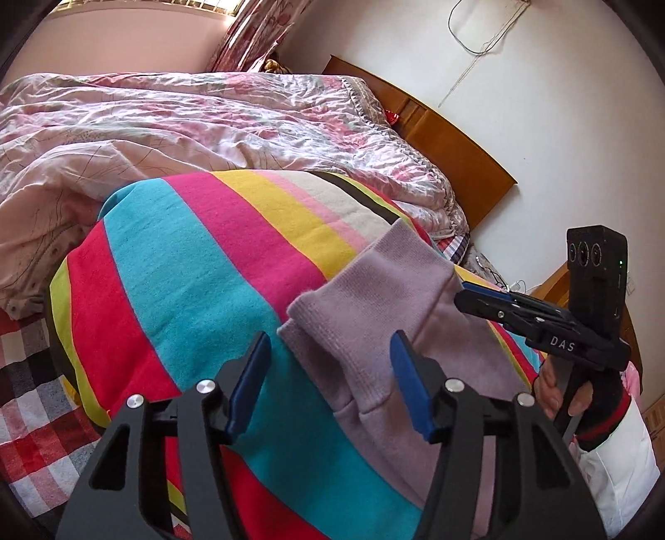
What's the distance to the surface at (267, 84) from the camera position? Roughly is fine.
Approximately 94 centimeters.

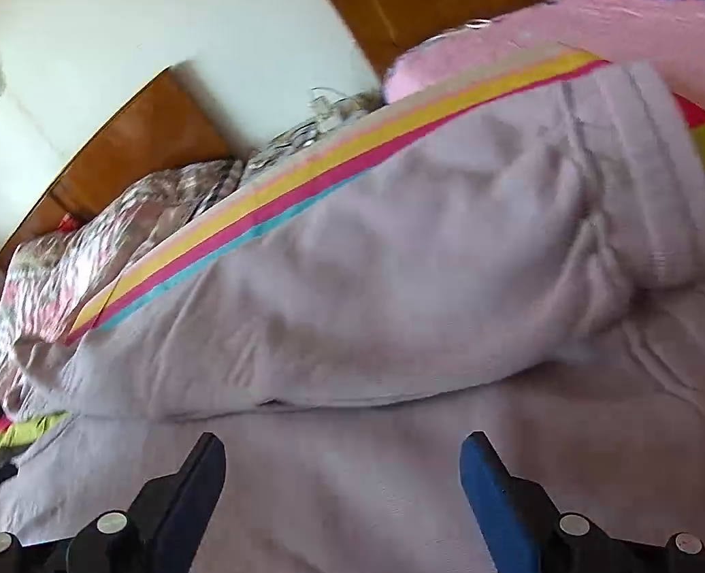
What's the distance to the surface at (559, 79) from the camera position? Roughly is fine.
Approximately 32 centimeters.

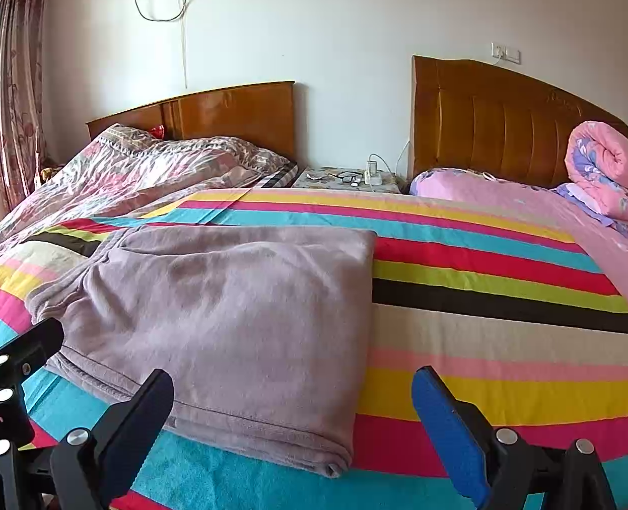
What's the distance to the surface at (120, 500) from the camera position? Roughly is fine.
Approximately 13 centimeters.

